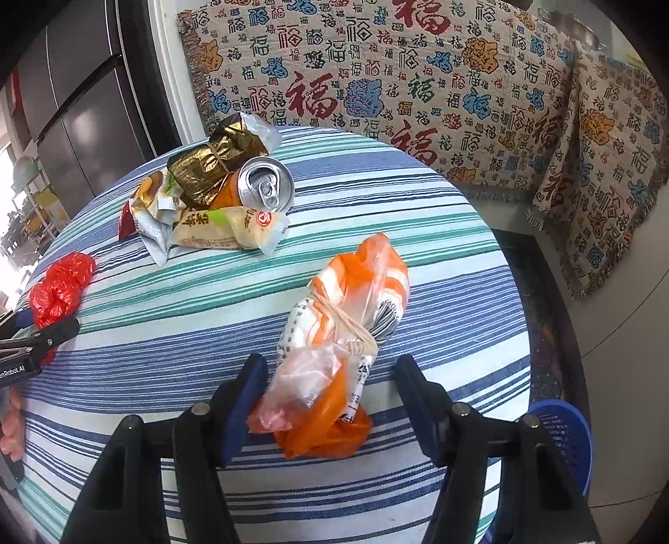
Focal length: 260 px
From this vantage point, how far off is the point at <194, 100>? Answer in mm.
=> 465 mm.
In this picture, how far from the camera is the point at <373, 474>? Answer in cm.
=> 9.5 cm.
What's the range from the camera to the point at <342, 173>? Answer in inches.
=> 10.0 in.
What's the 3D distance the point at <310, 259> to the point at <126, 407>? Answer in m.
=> 0.165 m.
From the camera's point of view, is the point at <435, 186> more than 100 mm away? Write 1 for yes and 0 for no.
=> 1
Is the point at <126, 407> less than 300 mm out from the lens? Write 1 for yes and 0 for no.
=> 1
